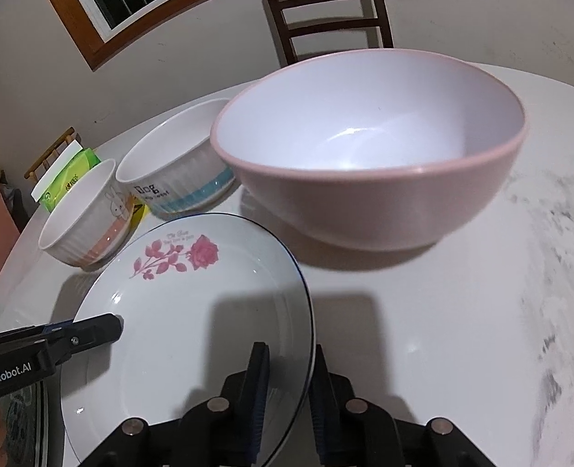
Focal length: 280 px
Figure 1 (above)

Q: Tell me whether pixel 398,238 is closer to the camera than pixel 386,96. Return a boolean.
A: true
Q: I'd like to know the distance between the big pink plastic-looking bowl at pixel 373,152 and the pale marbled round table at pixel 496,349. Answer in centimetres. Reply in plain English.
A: The big pink plastic-looking bowl at pixel 373,152 and the pale marbled round table at pixel 496,349 are 14.5 centimetres apart.
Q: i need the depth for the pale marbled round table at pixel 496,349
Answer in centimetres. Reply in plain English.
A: The depth of the pale marbled round table at pixel 496,349 is 9.6 centimetres.
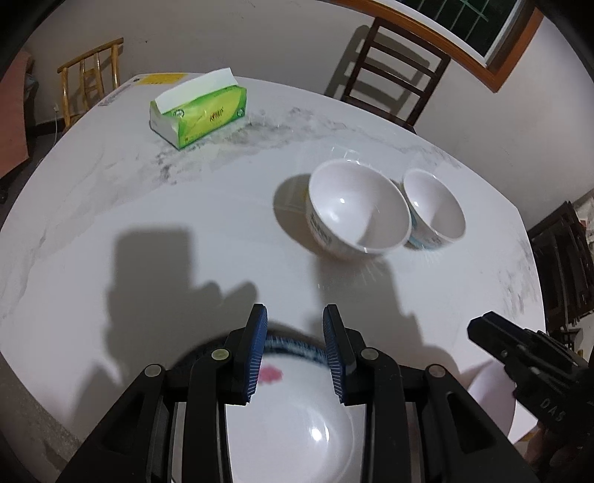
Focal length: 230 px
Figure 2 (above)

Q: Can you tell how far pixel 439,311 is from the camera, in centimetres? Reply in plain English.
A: The distance from the camera to pixel 439,311 is 25.2 centimetres.
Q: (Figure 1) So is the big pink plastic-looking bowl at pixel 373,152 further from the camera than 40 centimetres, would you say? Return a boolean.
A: false
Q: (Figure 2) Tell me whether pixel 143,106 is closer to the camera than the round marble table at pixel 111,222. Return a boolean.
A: false
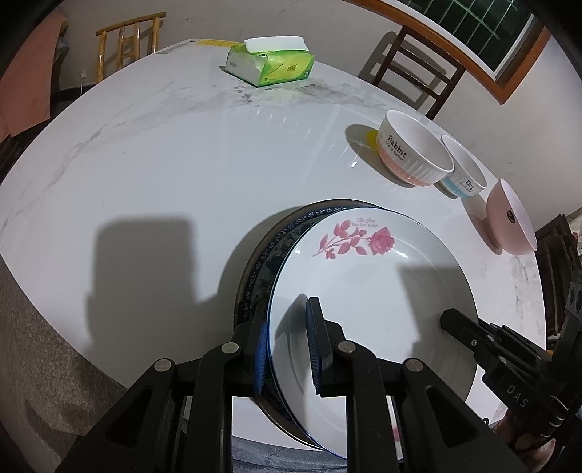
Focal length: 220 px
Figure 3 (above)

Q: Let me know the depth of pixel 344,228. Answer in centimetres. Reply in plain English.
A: Seen from the camera, pixel 344,228 lies at a depth of 14.7 centimetres.
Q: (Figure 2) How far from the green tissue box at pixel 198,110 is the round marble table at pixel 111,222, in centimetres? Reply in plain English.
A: The distance of the round marble table at pixel 111,222 from the green tissue box at pixel 198,110 is about 18.8 centimetres.
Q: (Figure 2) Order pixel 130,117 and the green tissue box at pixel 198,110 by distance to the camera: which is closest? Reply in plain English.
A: Between pixel 130,117 and the green tissue box at pixel 198,110, the one closer to the camera is the green tissue box at pixel 198,110.
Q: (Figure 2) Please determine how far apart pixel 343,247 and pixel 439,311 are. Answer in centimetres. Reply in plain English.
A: A string stretched from pixel 343,247 to pixel 439,311 would measure 17.7 centimetres.
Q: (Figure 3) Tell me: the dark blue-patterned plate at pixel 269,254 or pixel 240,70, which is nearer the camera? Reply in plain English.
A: Of the dark blue-patterned plate at pixel 269,254 and pixel 240,70, nearest the camera position is the dark blue-patterned plate at pixel 269,254.
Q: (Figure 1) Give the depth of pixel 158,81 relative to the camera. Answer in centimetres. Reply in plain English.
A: The camera sees pixel 158,81 at a depth of 98.0 centimetres.
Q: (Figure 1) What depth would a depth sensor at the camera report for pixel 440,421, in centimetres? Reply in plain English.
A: Pixel 440,421 sits 5.8 centimetres from the camera.
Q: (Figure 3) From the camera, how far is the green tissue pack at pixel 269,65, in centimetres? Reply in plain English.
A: The picture puts the green tissue pack at pixel 269,65 at a depth of 26.1 centimetres.
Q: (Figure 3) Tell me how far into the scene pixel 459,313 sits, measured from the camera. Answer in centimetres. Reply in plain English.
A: The z-distance from the camera to pixel 459,313 is 13.1 centimetres.
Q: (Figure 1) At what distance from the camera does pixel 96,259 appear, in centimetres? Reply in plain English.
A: Relative to the camera, pixel 96,259 sits at a depth of 21.5 centimetres.
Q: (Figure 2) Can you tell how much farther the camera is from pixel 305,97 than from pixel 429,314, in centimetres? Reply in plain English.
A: The depth offset of pixel 305,97 relative to pixel 429,314 is 16.5 centimetres.
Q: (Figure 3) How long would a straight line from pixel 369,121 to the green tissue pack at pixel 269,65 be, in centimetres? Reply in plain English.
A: The segment joining pixel 369,121 and the green tissue pack at pixel 269,65 has a length of 19.2 centimetres.
